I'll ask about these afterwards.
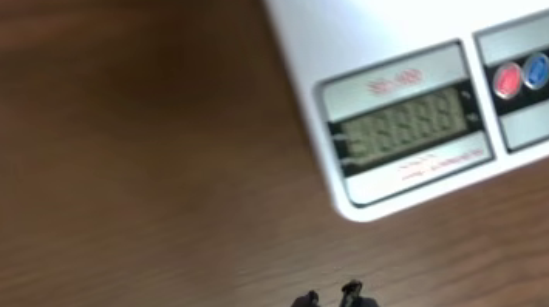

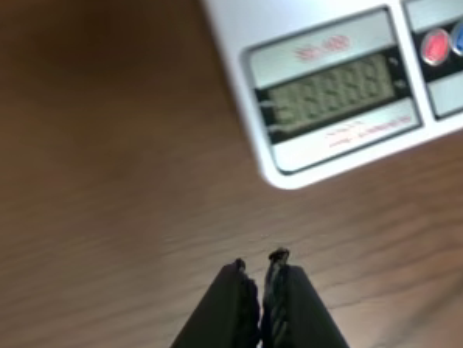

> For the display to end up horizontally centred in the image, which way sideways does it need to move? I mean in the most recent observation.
left
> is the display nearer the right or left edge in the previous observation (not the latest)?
right
